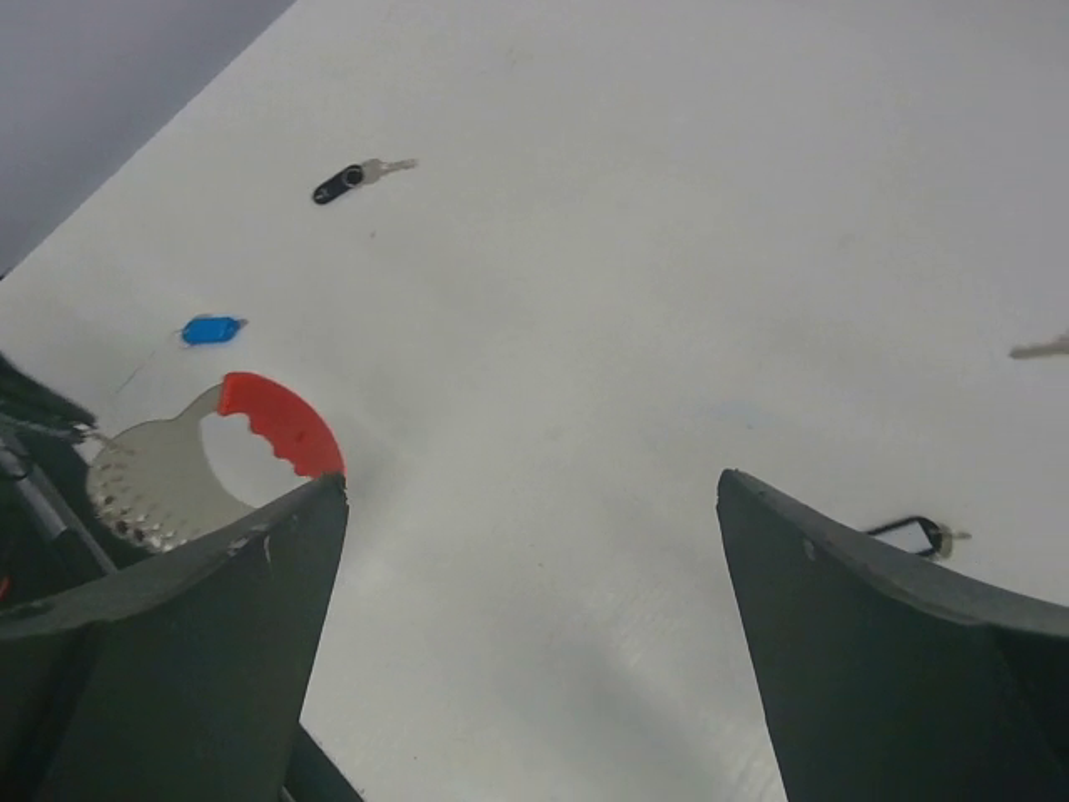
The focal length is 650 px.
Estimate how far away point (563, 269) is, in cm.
45.7
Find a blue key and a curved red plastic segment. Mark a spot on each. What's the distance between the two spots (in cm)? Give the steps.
Blue key: pixel (209, 329), depth ≈ 49.9 cm
Curved red plastic segment: pixel (284, 418), depth ≈ 31.6 cm
Gap across the image ≈ 14.5 cm
Depth gap = 49.9 − 31.6 = 18.3 cm
Total distance = √(gap across the image² + depth gap²) = √(14.5² + 18.3²) = 23.3 cm
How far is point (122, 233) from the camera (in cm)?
57.8
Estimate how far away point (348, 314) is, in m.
0.484
